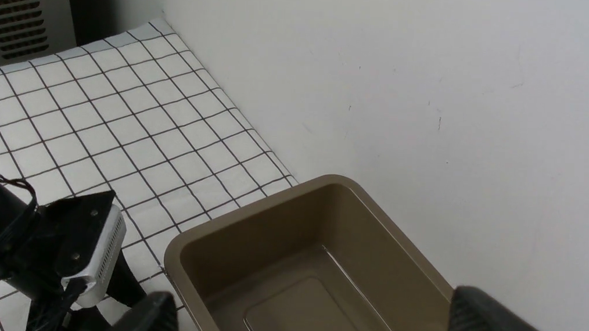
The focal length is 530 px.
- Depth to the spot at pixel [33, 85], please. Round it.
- 74 cm
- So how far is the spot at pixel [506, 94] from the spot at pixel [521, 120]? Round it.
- 2 cm
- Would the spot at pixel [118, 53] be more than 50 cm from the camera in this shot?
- yes
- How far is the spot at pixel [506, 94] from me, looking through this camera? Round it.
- 40 cm
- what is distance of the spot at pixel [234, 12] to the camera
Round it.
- 70 cm
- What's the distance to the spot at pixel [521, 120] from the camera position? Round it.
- 40 cm
